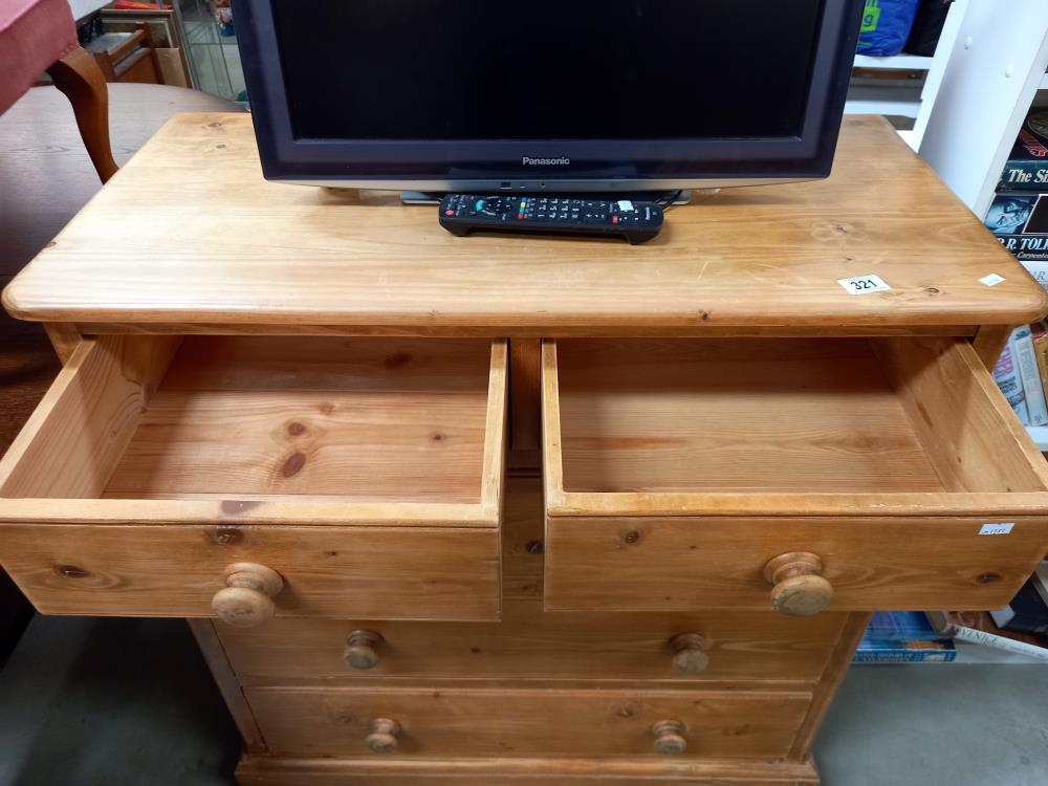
Q: How wide do my fingers need to spread to hold the wooden drawer knob seen at (247, 594)?
A: Around 5.3 cm across.
Q: Measure the wooden drawer knob seen at (247, 594) to the remote control seen at (551, 215), straight line.
A: ~44.8 cm
Q: Can you estimate how long the remote control is?
A: Around 21.4 cm, longest side.
Q: Which one's nearer, the wooden drawer knob seen at (247, 594) or the remote control?
A: The wooden drawer knob.
